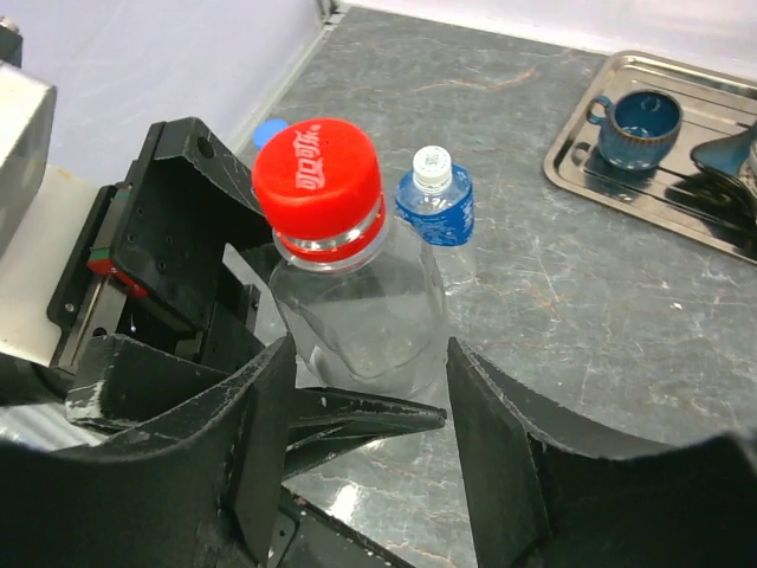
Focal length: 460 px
Q: How much more must the gripper move forward for its fingers to be level with the white cap at (432, 162)?
Options: 23 centimetres | 11 centimetres
A: 23 centimetres
Q: Left or right: where is the red cap at (316, 174) relative to the jaws?
Options: left | right
A: left
Q: Is the pointing axis of your fingers within 5 centimetres of the bottle at (356, 284)?
Options: Yes | No
A: Yes
Q: My fingers vs the white cap at (432, 162): how far apart, left to right?
Options: right: 5 centimetres | left: 5 centimetres
A: right: 5 centimetres
